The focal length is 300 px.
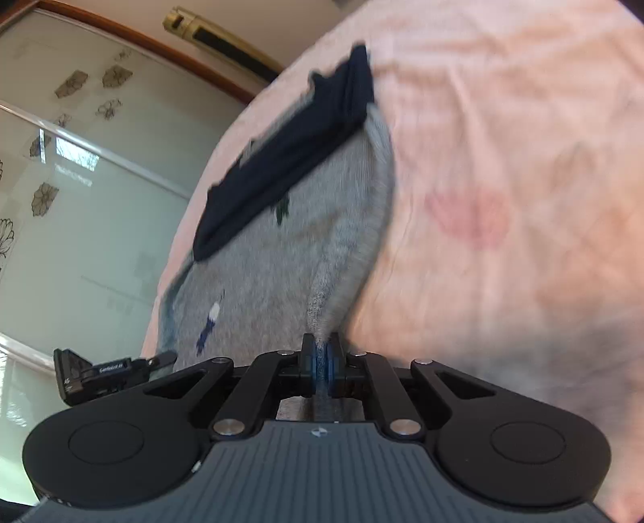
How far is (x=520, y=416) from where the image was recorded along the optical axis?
0.049m

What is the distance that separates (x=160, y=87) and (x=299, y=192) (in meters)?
1.312

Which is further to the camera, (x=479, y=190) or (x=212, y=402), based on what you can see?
(x=479, y=190)

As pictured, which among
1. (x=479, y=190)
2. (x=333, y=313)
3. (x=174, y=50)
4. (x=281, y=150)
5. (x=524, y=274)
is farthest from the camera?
(x=174, y=50)

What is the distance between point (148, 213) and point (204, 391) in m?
1.020

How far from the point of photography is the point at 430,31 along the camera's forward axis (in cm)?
19.2

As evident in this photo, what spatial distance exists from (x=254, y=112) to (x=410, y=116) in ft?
1.693

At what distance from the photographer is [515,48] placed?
0.115 metres

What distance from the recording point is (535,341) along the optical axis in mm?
80

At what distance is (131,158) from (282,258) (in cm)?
101.6

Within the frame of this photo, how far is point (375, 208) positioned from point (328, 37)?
51.2cm

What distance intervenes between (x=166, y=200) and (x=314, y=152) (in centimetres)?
89.1

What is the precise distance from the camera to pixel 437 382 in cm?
6.9

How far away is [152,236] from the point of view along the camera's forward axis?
880mm

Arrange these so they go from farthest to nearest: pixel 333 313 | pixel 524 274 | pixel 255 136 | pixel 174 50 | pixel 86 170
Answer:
pixel 174 50
pixel 86 170
pixel 255 136
pixel 333 313
pixel 524 274

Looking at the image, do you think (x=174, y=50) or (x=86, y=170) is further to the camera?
(x=174, y=50)

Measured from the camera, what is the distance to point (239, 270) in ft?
0.949

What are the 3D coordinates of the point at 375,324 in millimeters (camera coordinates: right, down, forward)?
(25, 25, 137)

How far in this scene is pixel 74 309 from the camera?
2.125 ft

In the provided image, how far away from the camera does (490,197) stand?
11.2 cm

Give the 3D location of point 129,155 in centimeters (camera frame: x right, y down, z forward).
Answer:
(-70.5, -42.4, 87.9)

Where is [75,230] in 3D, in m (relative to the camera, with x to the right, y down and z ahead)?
(-0.763, -0.127, 0.695)

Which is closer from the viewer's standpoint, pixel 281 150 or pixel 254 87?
pixel 281 150
